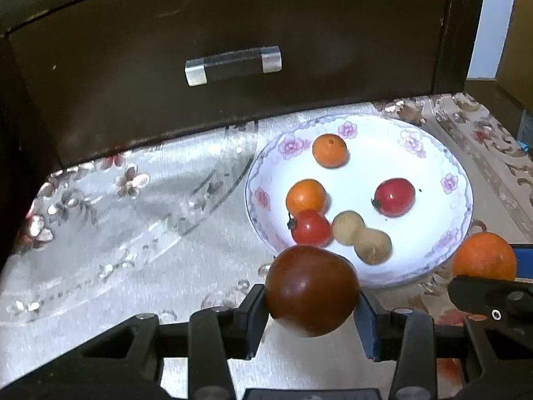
Input: Does the dark red-brown tomato at (311,290) fit in 2 cm of space side to side?
(1) Yes (2) No
Output: 2
Input: Let me know the depth of the dark red-brown tomato at (311,290).
(1) 7.4 cm (2) 21.1 cm (3) 12.5 cm
Output: 3
